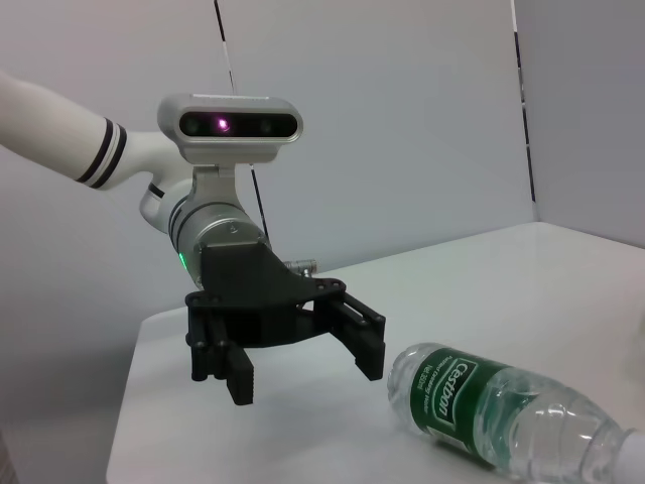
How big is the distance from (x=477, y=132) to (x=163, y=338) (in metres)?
0.521

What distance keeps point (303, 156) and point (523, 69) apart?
1.104 feet

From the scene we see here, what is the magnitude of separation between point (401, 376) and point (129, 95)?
57.0cm

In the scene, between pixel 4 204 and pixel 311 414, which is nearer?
pixel 311 414

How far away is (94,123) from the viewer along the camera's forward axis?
49.4 cm

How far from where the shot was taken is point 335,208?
34.82 inches

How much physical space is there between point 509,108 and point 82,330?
2.232 feet

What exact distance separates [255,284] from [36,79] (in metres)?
0.589

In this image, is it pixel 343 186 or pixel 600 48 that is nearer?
pixel 600 48

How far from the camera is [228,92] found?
2.703 feet

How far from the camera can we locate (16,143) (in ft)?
1.545

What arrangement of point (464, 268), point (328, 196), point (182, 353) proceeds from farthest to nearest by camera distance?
point (328, 196)
point (464, 268)
point (182, 353)

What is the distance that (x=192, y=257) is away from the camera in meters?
0.393

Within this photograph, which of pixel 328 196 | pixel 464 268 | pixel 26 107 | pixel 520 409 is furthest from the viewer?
pixel 328 196

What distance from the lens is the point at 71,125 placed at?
1.575ft

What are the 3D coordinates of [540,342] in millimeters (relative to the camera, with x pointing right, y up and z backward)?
(185, -86, -537)

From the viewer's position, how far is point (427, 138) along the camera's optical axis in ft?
2.895

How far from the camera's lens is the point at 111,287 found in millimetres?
839

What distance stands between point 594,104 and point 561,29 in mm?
106

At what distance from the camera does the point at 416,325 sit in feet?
2.047

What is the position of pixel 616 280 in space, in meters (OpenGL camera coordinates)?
(0.301, -0.039, -0.646)

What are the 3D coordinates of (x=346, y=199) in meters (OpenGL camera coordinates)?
(0.025, 0.065, -0.884)
